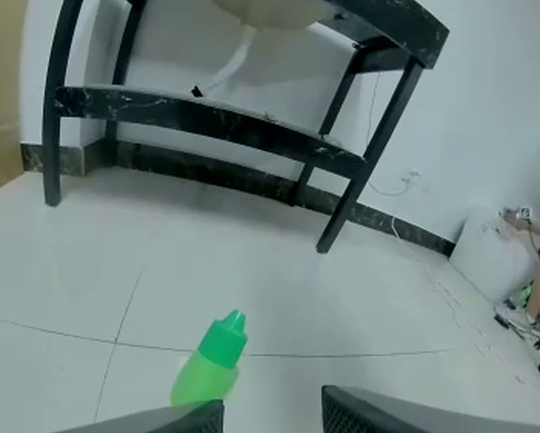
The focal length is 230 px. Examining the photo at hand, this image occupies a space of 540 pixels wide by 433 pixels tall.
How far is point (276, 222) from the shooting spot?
0.953 meters

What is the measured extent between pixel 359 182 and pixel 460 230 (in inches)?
57.78

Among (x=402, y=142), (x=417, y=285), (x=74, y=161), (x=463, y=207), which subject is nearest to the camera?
(x=74, y=161)

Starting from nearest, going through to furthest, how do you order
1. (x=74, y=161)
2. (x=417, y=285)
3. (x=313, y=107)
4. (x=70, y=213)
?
(x=70, y=213), (x=74, y=161), (x=417, y=285), (x=313, y=107)

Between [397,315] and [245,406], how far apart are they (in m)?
0.582

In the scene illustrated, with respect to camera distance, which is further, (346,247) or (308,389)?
(346,247)

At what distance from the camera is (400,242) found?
1.394 meters

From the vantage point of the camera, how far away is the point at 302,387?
327 millimetres

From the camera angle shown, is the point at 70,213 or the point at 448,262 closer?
the point at 70,213

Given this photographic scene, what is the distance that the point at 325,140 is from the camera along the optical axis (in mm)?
657

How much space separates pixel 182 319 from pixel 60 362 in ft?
0.721

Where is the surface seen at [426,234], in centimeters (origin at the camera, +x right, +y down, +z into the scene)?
(112.2, 8.2, 149.8)

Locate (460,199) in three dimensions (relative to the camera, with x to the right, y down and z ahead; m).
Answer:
(1.334, -0.192, 1.413)

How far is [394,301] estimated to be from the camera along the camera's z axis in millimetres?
705

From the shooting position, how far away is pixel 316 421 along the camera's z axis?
272 mm

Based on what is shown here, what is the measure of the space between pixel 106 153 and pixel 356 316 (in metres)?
1.200

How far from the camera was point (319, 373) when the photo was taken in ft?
1.193

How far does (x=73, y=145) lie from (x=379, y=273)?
1.295 m

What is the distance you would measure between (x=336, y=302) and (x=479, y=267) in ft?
4.703

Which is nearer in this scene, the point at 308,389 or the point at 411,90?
the point at 308,389

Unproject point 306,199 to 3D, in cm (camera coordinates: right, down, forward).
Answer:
(19.5, -9.3, 125.5)

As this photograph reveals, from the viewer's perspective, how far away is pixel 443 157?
4.124ft

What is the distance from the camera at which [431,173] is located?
4.233 ft
